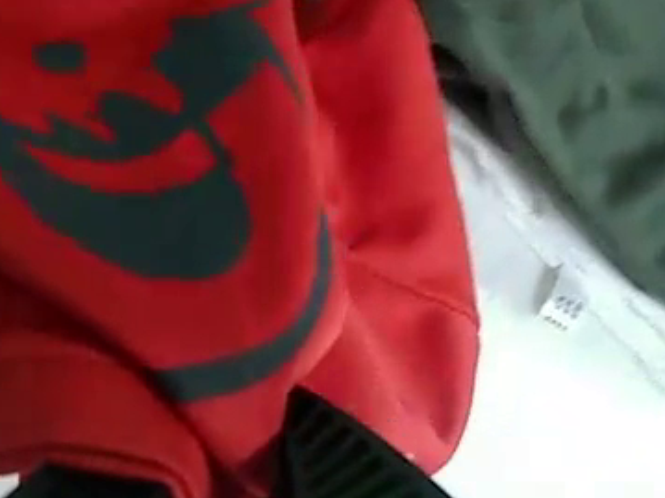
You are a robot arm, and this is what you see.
### Depth estimate for the red shirt near (x=47, y=184), please. I need it in centimetres. Digits only.
11.6

### Is the distance from the camera to the spot at pixel (x=571, y=476) greater than the distance to the spot at pixel (x=132, y=387)?
Yes

### Roughly how far is the spot at pixel (x=638, y=12) from the red shirt near (x=47, y=184) in the actual scene, in centimetres? Digits only.
17.6

### Work out how far the spot at pixel (x=623, y=102) is from the camera's viewpoint. I need it in centimetres. Digits only.
23.0

### What's nearer the camera in this picture, the spot at pixel (x=286, y=367) or the spot at pixel (x=638, y=12)?
spot at pixel (x=286, y=367)

### Tell me the distance between the camera and the spot at pixel (x=464, y=161). I need it in centimetres. Digits only.
25.3

